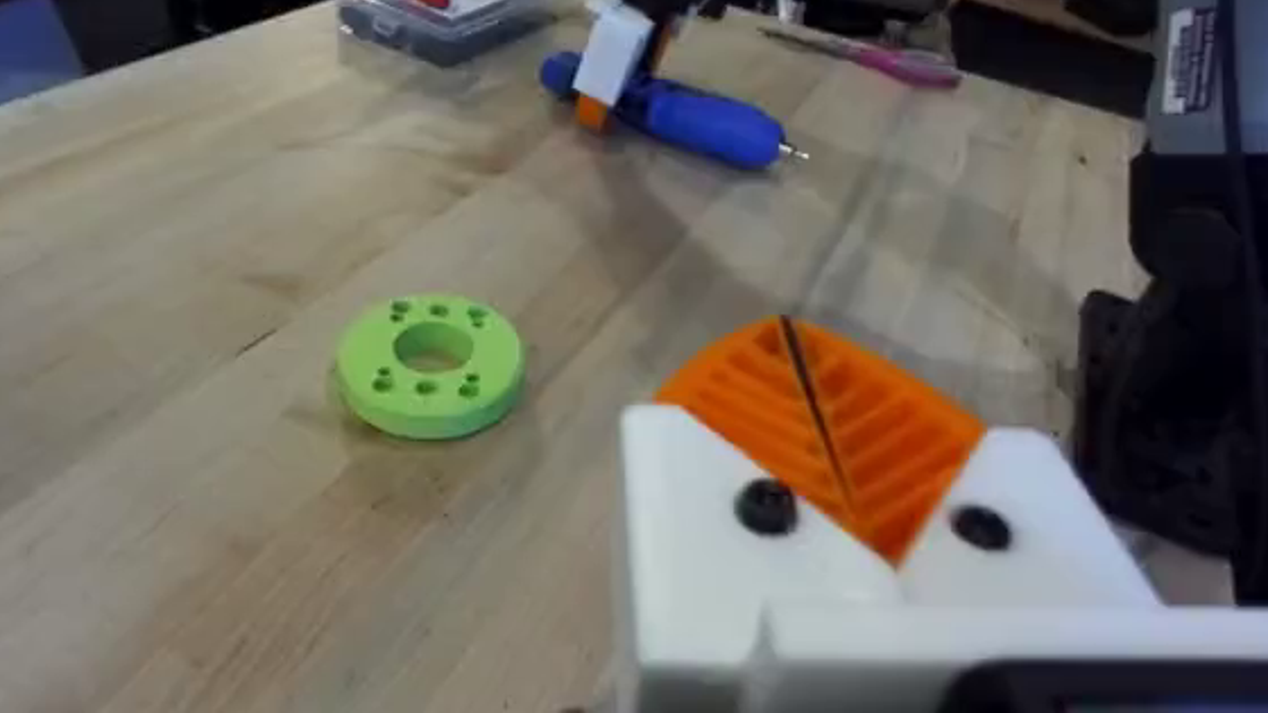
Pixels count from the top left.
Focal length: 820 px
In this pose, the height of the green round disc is 21 mm.
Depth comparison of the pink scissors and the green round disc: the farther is the pink scissors.
